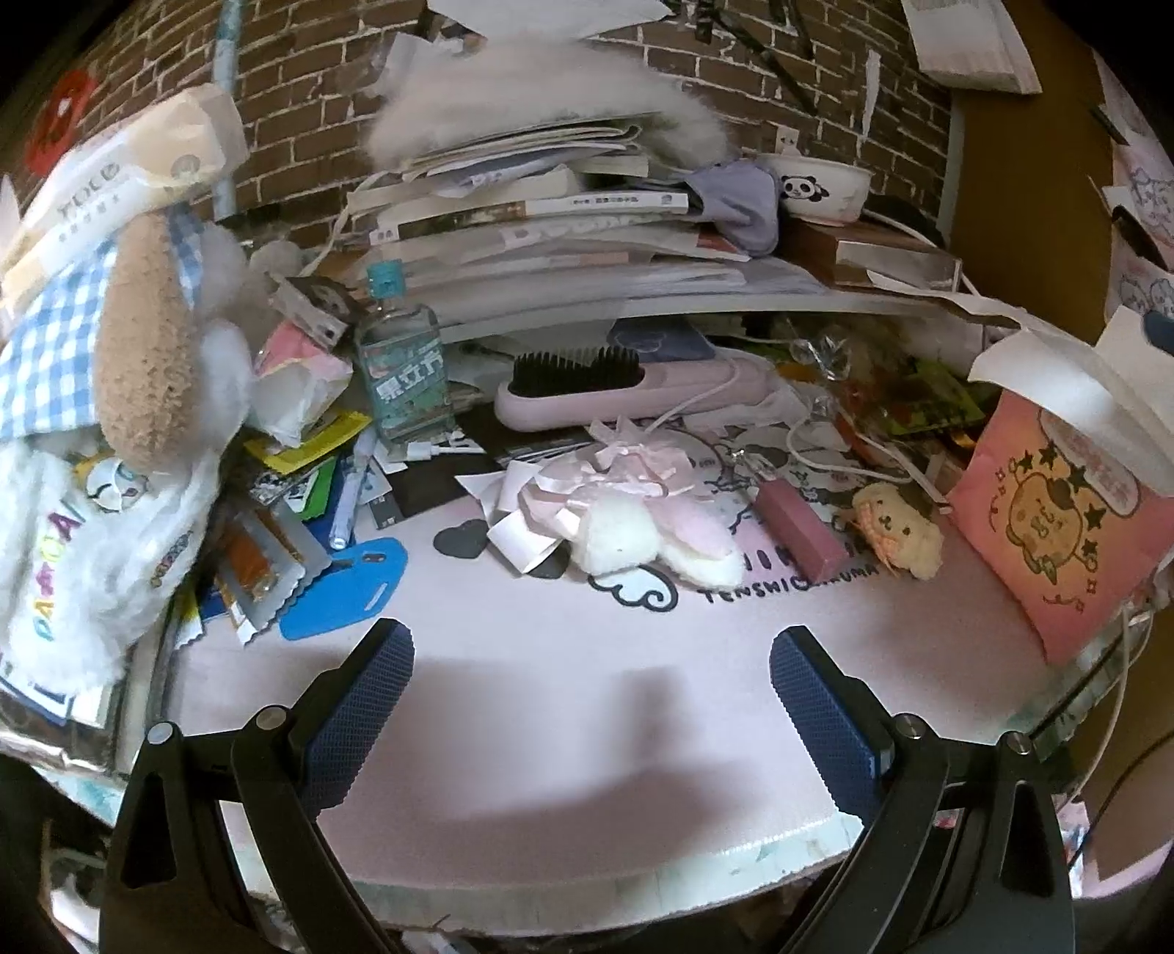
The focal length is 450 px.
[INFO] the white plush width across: 3.5 centimeters.
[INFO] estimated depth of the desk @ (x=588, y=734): 14.4 centimeters.
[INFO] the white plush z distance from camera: 18.2 centimeters.
